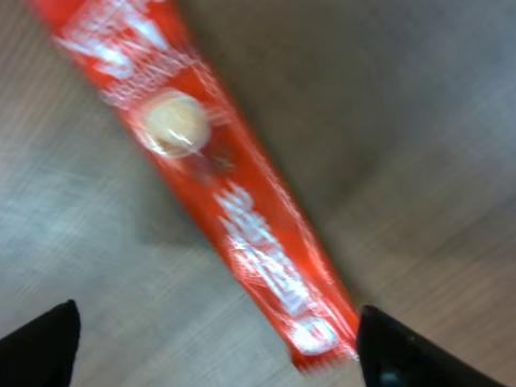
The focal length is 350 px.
Tell me whether the packet seen at (124, 37) is left or right of the end effector. left
Teleop check: in the wrist view, should I jog up or down to line up with the packet seen at (124, 37), and how far, in inches? 2.8 inches up
How far forward must the end effector still travel before its fingertips draw level with the packet seen at (124, 37), in inches? 1.2 inches
